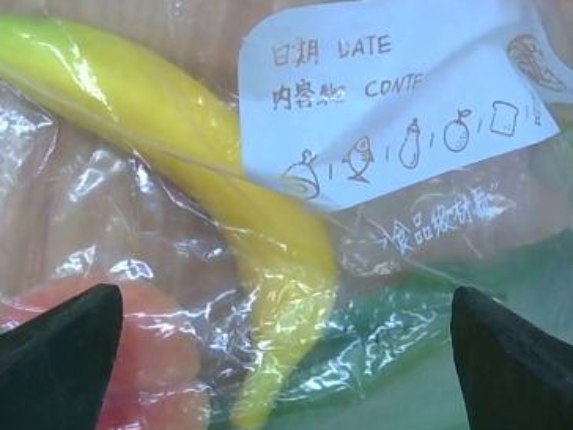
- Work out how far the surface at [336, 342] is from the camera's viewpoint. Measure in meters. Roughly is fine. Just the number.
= 0.20
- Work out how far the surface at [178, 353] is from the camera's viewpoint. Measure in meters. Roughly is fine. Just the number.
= 0.18
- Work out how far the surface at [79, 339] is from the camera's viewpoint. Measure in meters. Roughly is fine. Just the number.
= 0.12
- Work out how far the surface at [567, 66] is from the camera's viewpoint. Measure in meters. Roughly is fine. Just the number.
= 0.19
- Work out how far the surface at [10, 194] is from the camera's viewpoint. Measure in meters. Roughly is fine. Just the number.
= 0.22
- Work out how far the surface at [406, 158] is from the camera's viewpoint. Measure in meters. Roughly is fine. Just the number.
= 0.17
